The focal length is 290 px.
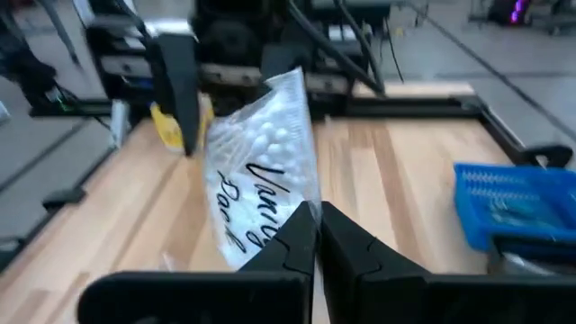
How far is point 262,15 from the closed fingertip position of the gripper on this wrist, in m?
0.15

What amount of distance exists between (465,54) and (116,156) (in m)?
3.59

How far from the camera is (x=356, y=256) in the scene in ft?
0.21

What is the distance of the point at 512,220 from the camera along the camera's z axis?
381mm

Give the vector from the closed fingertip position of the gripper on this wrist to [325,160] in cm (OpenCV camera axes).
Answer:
(5.5, -2.2, 40.4)

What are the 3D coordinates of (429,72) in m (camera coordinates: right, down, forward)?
(1.365, -0.871, 2.796)

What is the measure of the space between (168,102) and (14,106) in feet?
11.02

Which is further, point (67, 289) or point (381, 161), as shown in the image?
point (381, 161)

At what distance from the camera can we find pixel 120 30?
0.636 feet

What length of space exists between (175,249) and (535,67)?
363.5 cm

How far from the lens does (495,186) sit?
1.337ft

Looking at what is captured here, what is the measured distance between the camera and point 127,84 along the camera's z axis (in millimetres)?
213

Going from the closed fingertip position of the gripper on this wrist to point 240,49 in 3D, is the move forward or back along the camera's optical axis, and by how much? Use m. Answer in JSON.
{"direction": "forward", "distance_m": 0.092}

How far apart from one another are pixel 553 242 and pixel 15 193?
2336 mm

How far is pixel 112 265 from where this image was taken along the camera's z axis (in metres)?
0.36

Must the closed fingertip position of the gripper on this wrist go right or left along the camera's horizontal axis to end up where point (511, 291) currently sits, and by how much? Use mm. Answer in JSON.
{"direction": "right", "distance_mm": 16}

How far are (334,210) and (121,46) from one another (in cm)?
18.9

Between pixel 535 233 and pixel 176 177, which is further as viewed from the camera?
pixel 176 177

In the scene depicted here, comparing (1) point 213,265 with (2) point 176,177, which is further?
(2) point 176,177

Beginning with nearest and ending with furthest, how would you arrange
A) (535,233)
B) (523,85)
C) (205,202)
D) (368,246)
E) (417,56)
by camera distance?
(368,246)
(535,233)
(205,202)
(523,85)
(417,56)

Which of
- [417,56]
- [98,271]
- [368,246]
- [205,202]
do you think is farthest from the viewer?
[417,56]

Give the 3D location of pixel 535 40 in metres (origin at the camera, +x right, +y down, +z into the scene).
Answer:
(2.849, -1.401, 3.327)

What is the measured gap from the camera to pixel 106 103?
2.246ft

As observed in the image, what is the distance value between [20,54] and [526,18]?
16.377 ft

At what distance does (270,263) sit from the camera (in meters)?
0.06

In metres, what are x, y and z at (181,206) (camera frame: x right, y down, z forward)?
(-0.161, 0.066, 0.440)

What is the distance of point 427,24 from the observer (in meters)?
3.93
